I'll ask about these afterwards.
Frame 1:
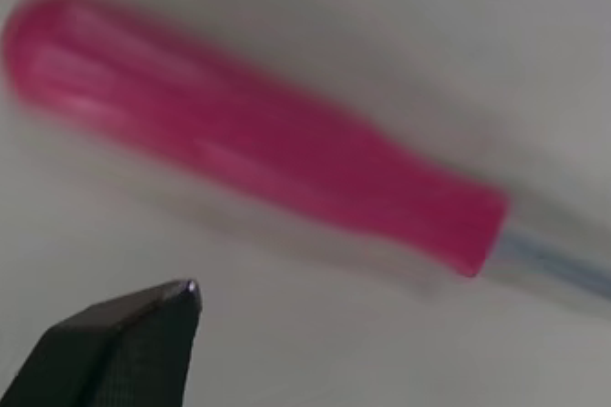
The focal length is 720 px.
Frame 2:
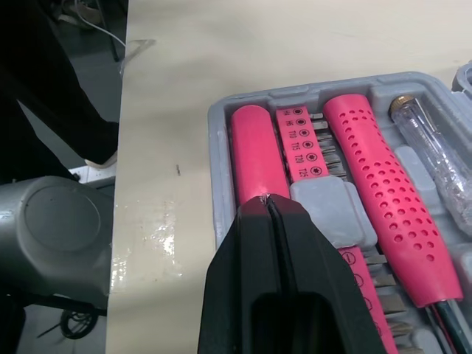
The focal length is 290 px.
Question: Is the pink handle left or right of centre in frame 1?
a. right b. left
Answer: b. left

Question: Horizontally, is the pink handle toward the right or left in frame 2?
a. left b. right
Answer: b. right

